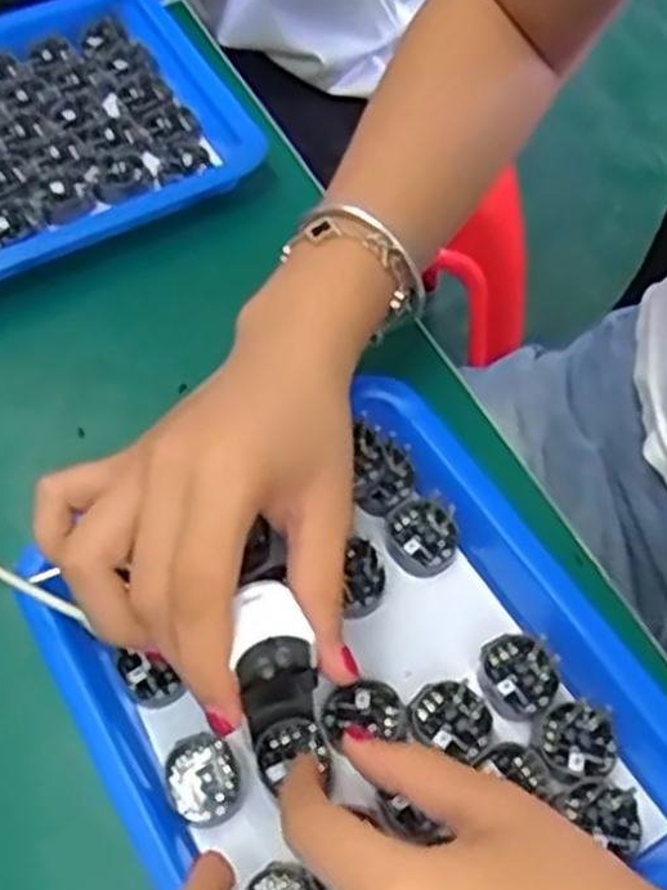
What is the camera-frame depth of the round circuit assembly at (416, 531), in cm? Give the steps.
Opposite edges: (420, 496), (420, 577)
Physical size across the line of sight ≈ 3.2 cm
Size in pixels = 577 - 496 = 81 px
Focal length ≈ 980 px
Distance = focal length * physical size / size in pixels = 980 * 3.2 / 81 = 38.7 cm
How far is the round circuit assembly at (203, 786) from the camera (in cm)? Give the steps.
Opposite edges: (203, 732), (203, 828)
Physical size across the line of sight ≈ 3.3 cm
Size in pixels = 828 - 732 = 96 px
Distance = focal length * physical size / size in pixels = 980 * 3.3 / 96 = 33.7 cm
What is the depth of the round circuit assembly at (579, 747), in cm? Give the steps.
Opposite edges: (531, 743), (616, 744)
Physical size across the line of sight ≈ 2.9 cm
Size in pixels = sqrt((616 - 531)^2 + (744 - 743)^2) = 85 px
Distance = focal length * physical size / size in pixels = 980 * 2.9 / 85 = 33.4 cm
